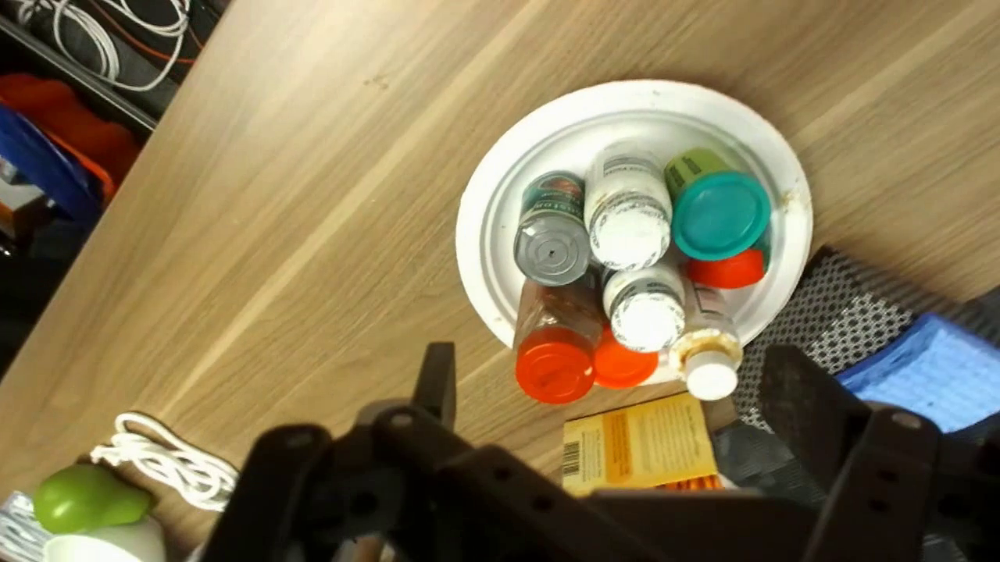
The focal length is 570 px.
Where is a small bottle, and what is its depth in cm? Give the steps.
Location: (706, 352)
Edges: (681, 337), (742, 352)
Size in the image = √((742 - 681)² + (352 - 337)²) = 63 px
Actual size ≈ 3.5 cm
Distance from the camera = focal length × actual size / size in the image = 570 × 3.5 / 63 = 31.7 cm
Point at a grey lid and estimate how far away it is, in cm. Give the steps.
Location: (553, 243)
Edges: (515, 249), (589, 249)
Size in the image = 589 - 515 = 74 px
Actual size ≈ 4.1 cm
Distance from the camera = focal length × actual size / size in the image = 570 × 4.1 / 74 = 31.6 cm
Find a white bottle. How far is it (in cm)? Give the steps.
Location: (626, 200)
Edges: (584, 205), (671, 205)
Size in the image = 671 - 584 = 87 px
Actual size ≈ 4.5 cm
Distance from the camera = focal length × actual size / size in the image = 570 × 4.5 / 87 = 29.5 cm
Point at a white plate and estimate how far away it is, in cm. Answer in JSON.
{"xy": [678, 115], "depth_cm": 31.5}
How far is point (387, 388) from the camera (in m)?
0.484
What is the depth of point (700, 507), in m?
0.093
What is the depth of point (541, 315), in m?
0.323
